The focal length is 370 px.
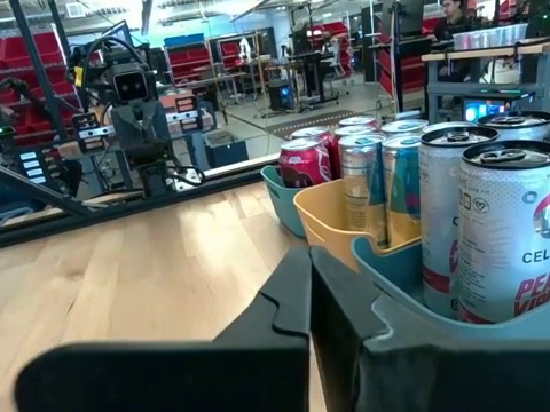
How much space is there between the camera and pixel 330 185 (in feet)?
1.53

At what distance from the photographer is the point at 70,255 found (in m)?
0.59

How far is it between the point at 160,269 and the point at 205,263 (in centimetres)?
6.2

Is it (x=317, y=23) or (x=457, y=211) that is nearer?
(x=457, y=211)

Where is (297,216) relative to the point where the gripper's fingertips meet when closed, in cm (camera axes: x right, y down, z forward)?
(2.0, -0.3, 40.0)

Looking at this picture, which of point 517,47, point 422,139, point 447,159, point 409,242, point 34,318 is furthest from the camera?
point 517,47

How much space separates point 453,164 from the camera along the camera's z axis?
26.3 cm

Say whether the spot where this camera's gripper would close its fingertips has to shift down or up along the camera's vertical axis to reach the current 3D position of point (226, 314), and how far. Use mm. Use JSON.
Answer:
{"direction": "down", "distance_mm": 93}

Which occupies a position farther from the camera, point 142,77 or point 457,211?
point 142,77

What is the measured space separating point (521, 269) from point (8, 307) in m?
0.55

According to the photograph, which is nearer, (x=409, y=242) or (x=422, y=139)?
(x=422, y=139)

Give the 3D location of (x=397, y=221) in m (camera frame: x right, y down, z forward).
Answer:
(0.129, 0.016, 0.393)

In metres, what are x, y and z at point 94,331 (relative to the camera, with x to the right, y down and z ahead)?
(-0.191, 0.133, 0.393)

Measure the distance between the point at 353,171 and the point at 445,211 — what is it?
5.62 inches

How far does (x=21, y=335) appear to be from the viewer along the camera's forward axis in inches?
16.00

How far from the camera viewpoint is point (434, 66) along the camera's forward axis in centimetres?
372.8

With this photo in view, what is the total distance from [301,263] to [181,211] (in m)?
0.63

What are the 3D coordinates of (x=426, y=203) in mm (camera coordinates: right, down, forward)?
(120, -2, 294)

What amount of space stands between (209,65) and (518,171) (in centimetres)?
520.1

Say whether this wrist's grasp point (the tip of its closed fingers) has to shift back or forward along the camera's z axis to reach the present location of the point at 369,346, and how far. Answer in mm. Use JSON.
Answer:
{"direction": "back", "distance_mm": 51}

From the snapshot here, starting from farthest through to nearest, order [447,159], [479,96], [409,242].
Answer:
1. [479,96]
2. [409,242]
3. [447,159]

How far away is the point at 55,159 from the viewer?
2.16 metres

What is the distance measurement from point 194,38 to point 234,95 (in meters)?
0.89

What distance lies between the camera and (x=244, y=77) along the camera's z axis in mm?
5165

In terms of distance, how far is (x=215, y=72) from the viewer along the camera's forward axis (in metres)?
5.03

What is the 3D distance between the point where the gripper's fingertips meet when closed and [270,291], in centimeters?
3.4

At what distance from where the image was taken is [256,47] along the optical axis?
509.4 cm
